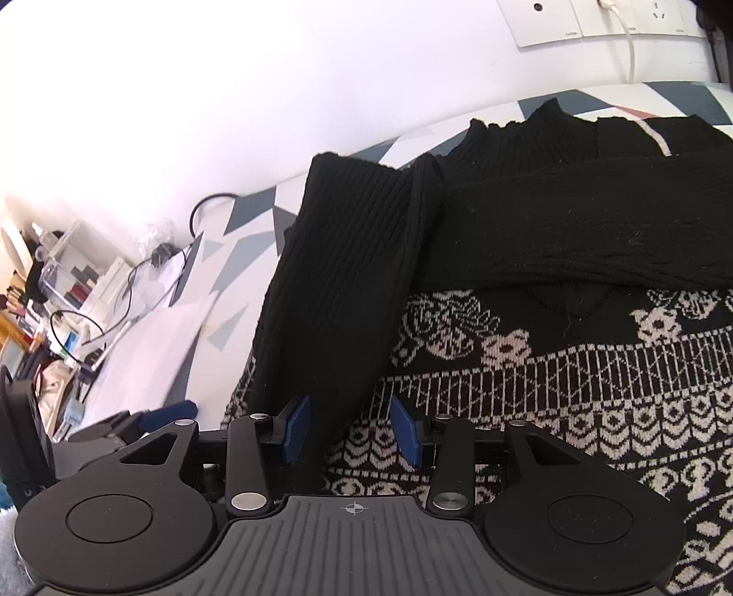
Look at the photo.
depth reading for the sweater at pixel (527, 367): 155 mm
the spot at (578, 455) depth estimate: 65 mm
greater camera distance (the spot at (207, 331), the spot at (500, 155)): The spot at (207, 331)
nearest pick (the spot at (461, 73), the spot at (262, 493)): The spot at (262, 493)
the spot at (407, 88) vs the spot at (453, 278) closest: The spot at (453, 278)
